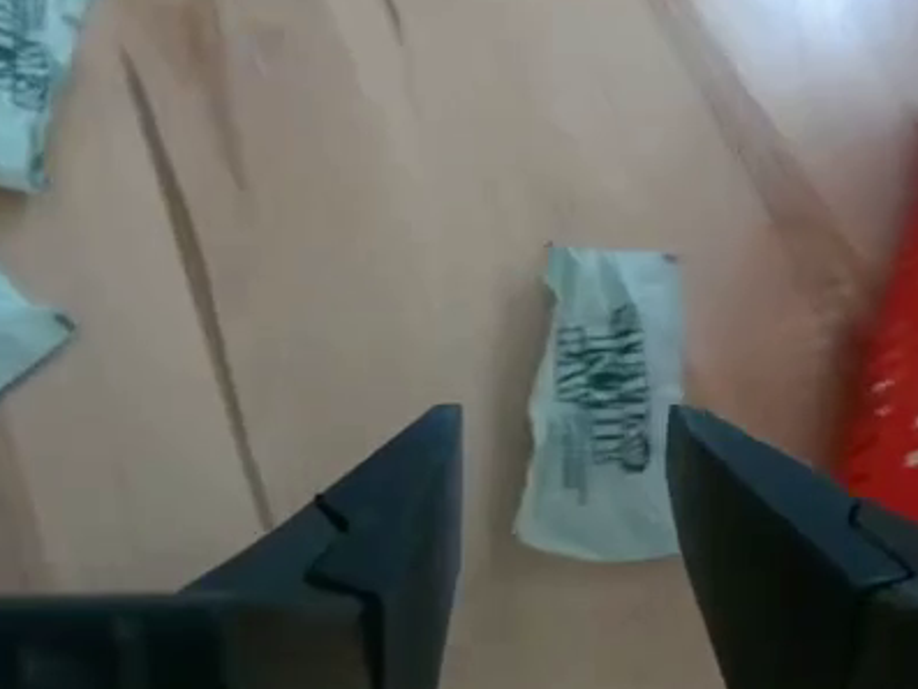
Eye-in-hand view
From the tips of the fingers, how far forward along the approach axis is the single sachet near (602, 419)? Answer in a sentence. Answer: Depth-wise, along the approach, the single sachet near (602, 419) lies in front of the fingers by 0.028 metres.
